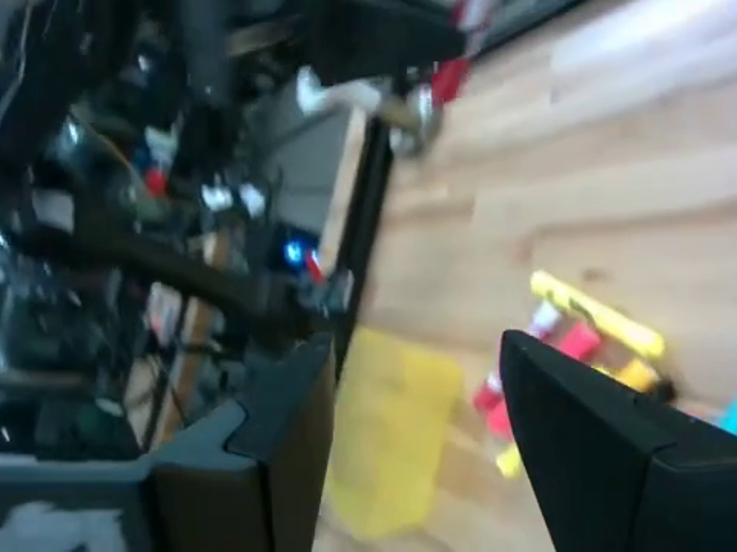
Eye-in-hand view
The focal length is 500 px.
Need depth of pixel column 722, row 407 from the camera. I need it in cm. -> 30
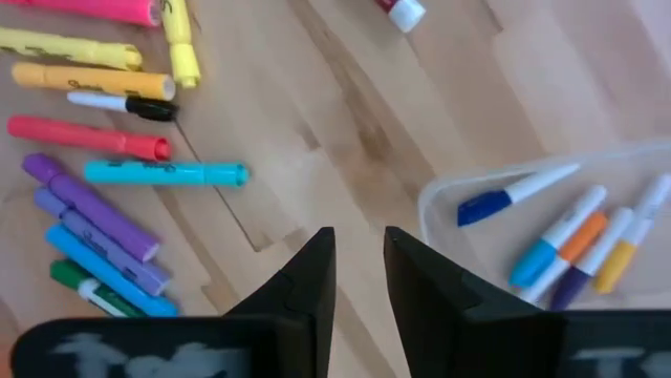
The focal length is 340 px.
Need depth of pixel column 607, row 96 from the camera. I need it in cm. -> 22
